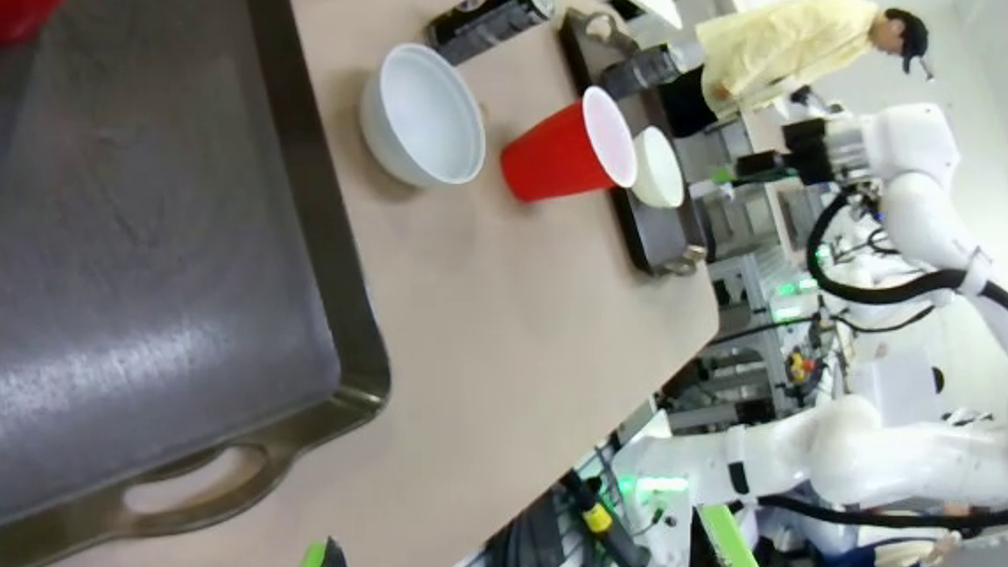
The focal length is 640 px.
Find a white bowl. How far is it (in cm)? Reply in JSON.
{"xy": [419, 117], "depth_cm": 48.6}
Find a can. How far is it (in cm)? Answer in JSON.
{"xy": [518, 2], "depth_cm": 46.1}
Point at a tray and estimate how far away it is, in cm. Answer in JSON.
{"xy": [149, 306], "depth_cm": 30.0}
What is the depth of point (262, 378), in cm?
35.2
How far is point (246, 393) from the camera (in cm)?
34.1
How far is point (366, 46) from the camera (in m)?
0.476
